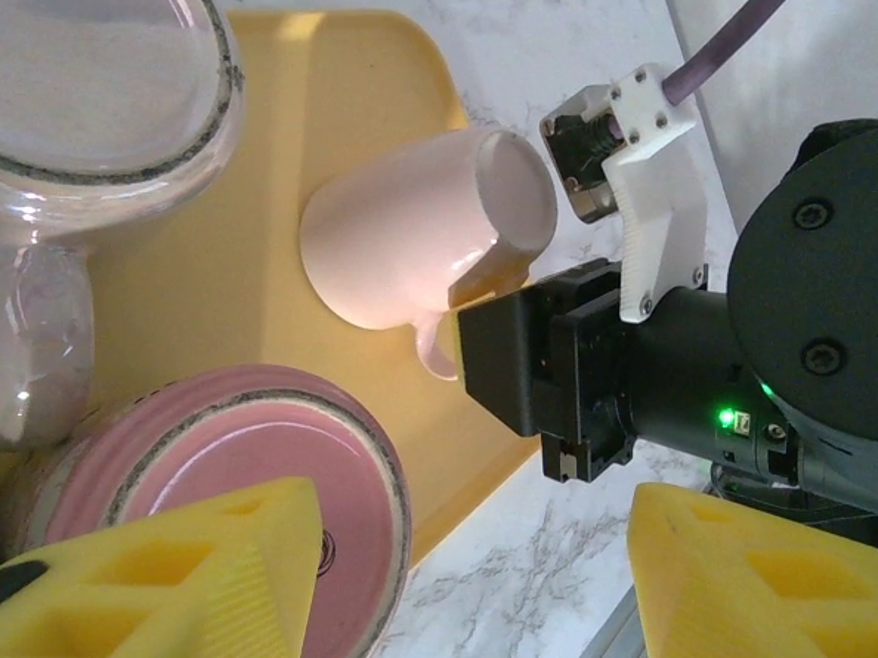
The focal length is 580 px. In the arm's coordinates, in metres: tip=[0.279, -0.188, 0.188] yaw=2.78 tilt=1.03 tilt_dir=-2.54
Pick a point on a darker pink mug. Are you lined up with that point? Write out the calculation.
Darker pink mug: pixel (252, 459)
Spot straight below the gripper: (160, 492)
Gap right in the image ≈ -0.013 m (measured in the arm's xy plane; from this camera angle, the point appears right of the landing spot)
Gap up in the image ≈ 0.010 m
Image right, in the arm's axes = (cos(yaw), sin(yaw)) = (cos(2.78), sin(2.78)) = (-0.935, 0.354)
Image up, in the arm's axes = (-sin(yaw), cos(yaw)) = (-0.354, -0.935)
Move = gap right × image right + gap up × image up = -0.013 × (-0.935, 0.354) + 0.010 × (-0.354, -0.935) = (0.009, -0.014) m
Goal = tip + move = (0.279, -0.188) + (0.009, -0.014) = (0.288, -0.202) m
Length of the move = √(0.009² + (-0.014)²) = 0.017 m
Lined up (within 0.02 m)? 0.017 < 0.02, so yes
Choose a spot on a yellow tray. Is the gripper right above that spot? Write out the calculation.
Yellow tray: pixel (370, 67)
Spot straight below the gripper: (160, 492)
Gap right in the image ≈ 0.074 m
Gap up in the image ≈ 0.230 m
Image right, in the arm's axes = (cos(yaw), sin(yaw)) = (cos(2.78), sin(2.78)) = (-0.935, 0.354)
Image up, in the arm's axes = (-sin(yaw), cos(yaw)) = (-0.354, -0.935)
Move = gap right × image right + gap up × image up = 0.074 × (-0.935, 0.354) + 0.230 × (-0.354, -0.935) = (-0.151, -0.189) m
Goal = tip + move = (0.279, -0.188) + (-0.151, -0.189) = (0.128, -0.377) m
Length of the move = √((-0.151)² + (-0.189)²) = 0.242 m
Lined up (within 0.02 m)? 0.242 ≥ 0.02, so no
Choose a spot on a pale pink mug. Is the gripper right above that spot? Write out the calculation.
Pale pink mug: pixel (422, 229)
Spot straight below the gripper: (160, 492)
Gap right in the image ≈ 0.059 m
Gap up in the image ≈ 0.101 m
Image right, in the arm's axes = (cos(yaw), sin(yaw)) = (cos(2.78), sin(2.78)) = (-0.935, 0.354)
Image up, in the arm's axes = (-sin(yaw), cos(yaw)) = (-0.354, -0.935)
Move = gap right × image right + gap up × image up = 0.059 × (-0.935, 0.354) + 0.101 × (-0.354, -0.935) = (-0.091, -0.074) m
Goal = tip + move = (0.279, -0.188) + (-0.091, -0.074) = (0.188, -0.262) m
Length of the move = √((-0.091)² + (-0.074)²) = 0.117 m
Lined up (within 0.02 m)? 0.117 ≥ 0.02, so no
